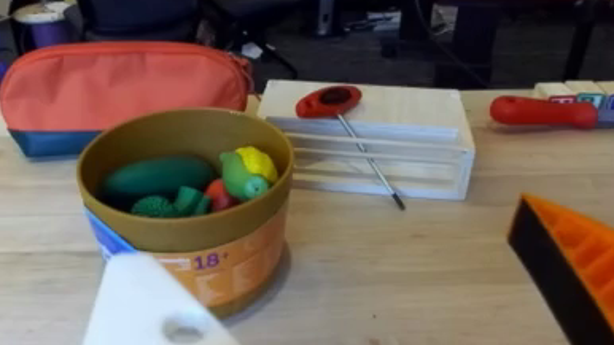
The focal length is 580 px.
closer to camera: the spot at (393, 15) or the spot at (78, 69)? The spot at (78, 69).
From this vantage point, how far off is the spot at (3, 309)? About 38.0 cm.
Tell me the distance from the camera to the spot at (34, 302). About 38.7 cm.
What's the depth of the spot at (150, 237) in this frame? About 32.5 cm.
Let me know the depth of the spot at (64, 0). About 304.6 cm.
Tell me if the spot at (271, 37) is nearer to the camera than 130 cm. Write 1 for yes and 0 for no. 0
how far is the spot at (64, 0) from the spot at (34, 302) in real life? About 306.5 cm.
